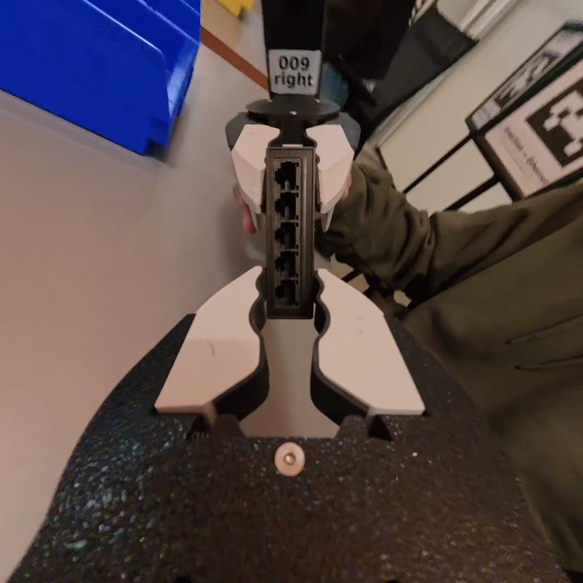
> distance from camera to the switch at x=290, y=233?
5.1 inches
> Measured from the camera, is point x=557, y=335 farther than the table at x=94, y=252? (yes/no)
yes
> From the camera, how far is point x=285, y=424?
8.6 inches
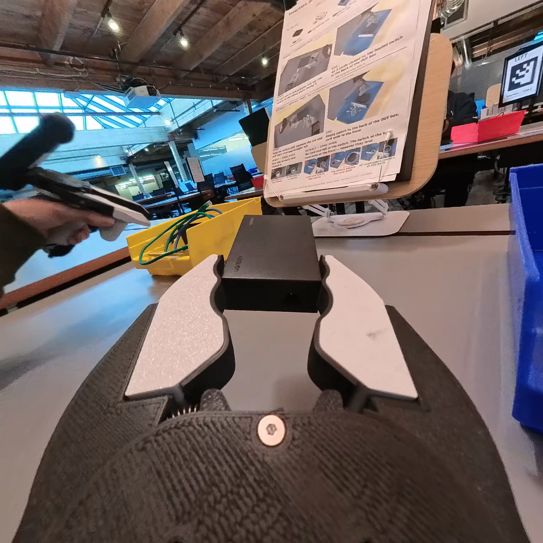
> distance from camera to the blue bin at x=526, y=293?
4.0 inches
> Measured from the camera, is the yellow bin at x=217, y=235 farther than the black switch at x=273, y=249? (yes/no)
yes
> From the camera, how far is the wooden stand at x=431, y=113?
13.1 inches
